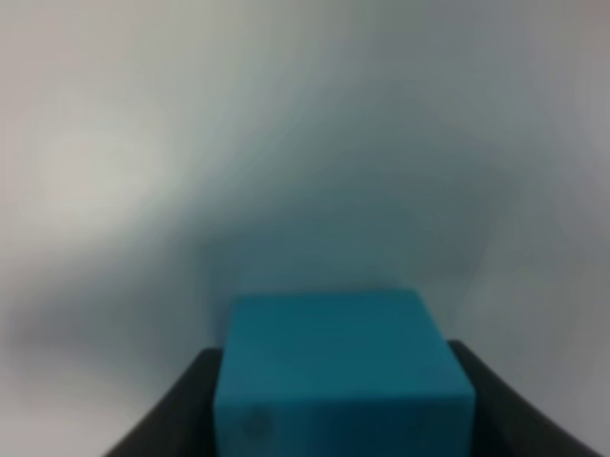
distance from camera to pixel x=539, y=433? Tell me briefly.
Roughly 9.8 cm.
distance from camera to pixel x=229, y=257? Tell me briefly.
Roughly 12.8 cm.
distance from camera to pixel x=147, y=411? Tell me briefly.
Roughly 10.8 cm.
